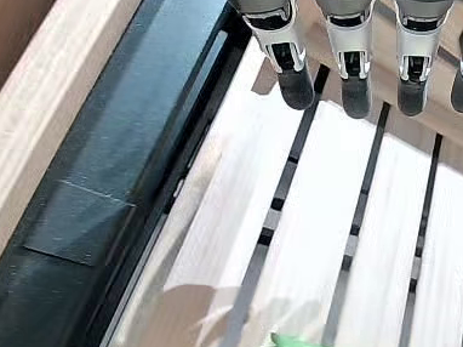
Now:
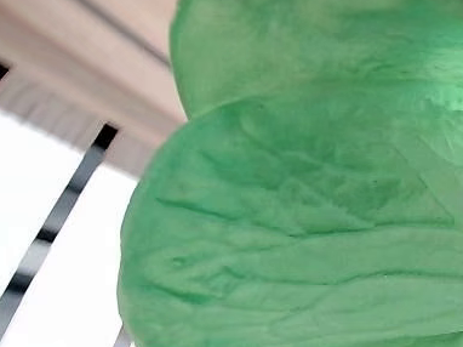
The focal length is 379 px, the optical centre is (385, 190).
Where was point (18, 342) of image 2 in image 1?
[369, 257]
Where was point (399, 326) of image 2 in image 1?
out of view
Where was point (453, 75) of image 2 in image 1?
out of view
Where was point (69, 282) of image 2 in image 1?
[389, 218]
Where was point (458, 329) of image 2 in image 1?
out of view
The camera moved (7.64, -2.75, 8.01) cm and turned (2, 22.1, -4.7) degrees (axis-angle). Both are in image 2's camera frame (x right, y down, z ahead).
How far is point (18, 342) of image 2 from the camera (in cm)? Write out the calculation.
Match in image 1: (369, 257)
Lens distortion: small
Corrected for the turn = (369, 257) rotated by (-2, -22.1, 4.7) degrees = (205, 270)
Disparity in x = 205 - 18 = 187 px
Pixels from centre = 205 - 385 = -180 px
Depth = (focal length * move right - pixels from centre * move ahead) / disparity = (379 * 7.64 - (-180) * 8.01) / 187 = (2895.56 - (-1441.8)) / 187 = 4337.36 / 187 = 23.2 cm
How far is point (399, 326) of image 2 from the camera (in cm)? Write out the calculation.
Match in image 1: out of view, so can't triangulate
Depth by eye ≈ 10.5 cm
